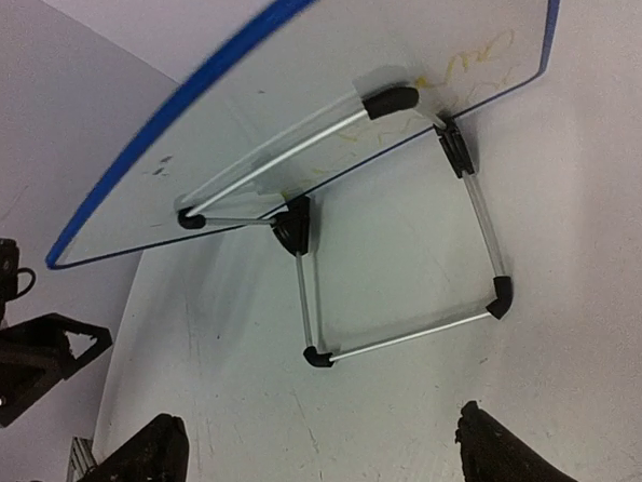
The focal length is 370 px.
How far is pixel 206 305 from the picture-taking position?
0.42m

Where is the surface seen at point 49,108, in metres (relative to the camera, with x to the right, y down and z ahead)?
(-0.489, -0.241, 0.517)

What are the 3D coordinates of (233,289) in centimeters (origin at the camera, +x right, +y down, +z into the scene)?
(-9.6, 5.2, 39.7)

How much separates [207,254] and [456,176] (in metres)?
0.33

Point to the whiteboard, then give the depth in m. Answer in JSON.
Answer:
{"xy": [305, 108], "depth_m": 0.146}

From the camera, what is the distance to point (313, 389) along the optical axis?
0.28 metres

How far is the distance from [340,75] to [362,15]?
34 mm

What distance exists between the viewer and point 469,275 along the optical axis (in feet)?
0.75

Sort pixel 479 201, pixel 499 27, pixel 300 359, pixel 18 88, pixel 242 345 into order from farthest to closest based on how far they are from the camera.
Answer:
pixel 18 88 > pixel 242 345 > pixel 300 359 > pixel 479 201 > pixel 499 27

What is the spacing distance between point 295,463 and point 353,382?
86 millimetres

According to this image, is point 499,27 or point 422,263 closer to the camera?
point 499,27

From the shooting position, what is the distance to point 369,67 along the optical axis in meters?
0.13

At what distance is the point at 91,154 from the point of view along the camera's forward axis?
1.920ft

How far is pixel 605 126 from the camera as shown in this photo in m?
0.19

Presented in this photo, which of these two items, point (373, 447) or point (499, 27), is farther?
point (373, 447)

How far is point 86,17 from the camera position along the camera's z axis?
20.37 inches

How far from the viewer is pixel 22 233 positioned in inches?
19.66

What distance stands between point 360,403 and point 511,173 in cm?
19.3
